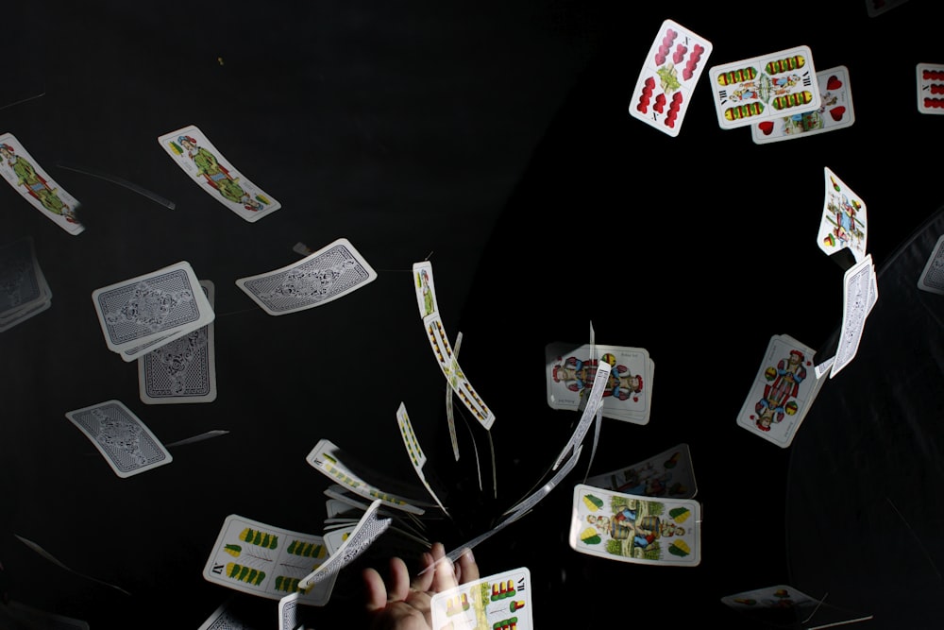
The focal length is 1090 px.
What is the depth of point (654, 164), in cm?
94.0
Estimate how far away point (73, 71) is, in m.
0.836
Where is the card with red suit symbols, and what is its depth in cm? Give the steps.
Pixel: (669, 77)
Edge pixels: (652, 126), (686, 28)
Size in pixels = sqrt((686 - 652)**2 + (126 - 28)**2) = 104 px
True size ~ 8.9 cm
Distance = focal length * true size / size in pixels = 1090 * 8.9 / 104 = 93.3 cm
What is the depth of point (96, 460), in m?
0.839
